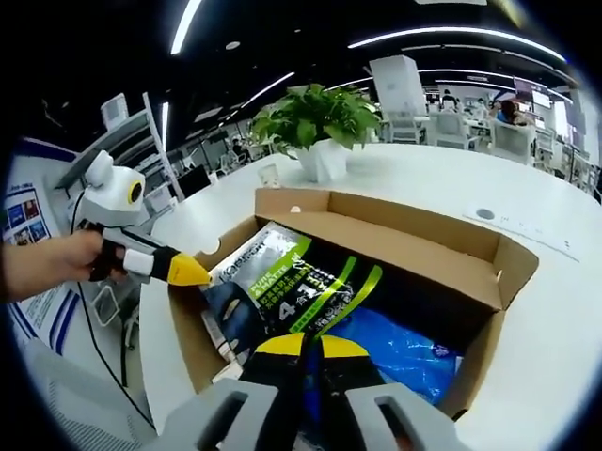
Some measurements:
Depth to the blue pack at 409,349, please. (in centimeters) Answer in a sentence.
The distance between the camera and the blue pack at 409,349 comes out to 11.1 centimetres.
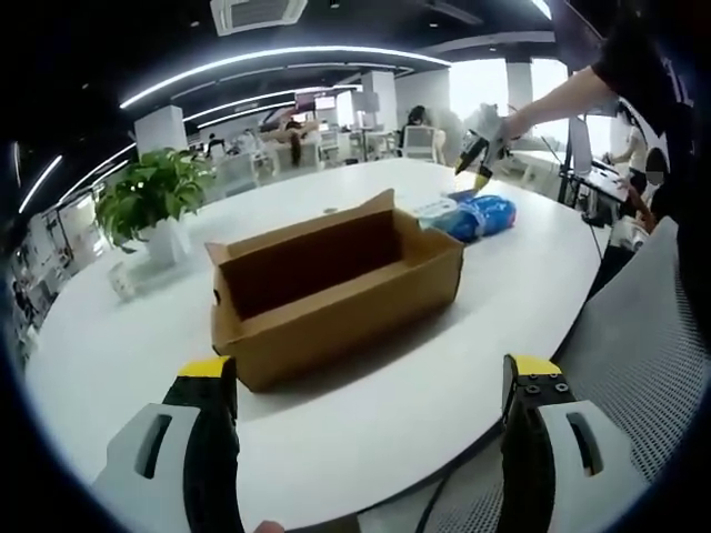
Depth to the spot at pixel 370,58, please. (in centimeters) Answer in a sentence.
The distance between the camera and the spot at pixel 370,58 comes out to 415.5 centimetres.
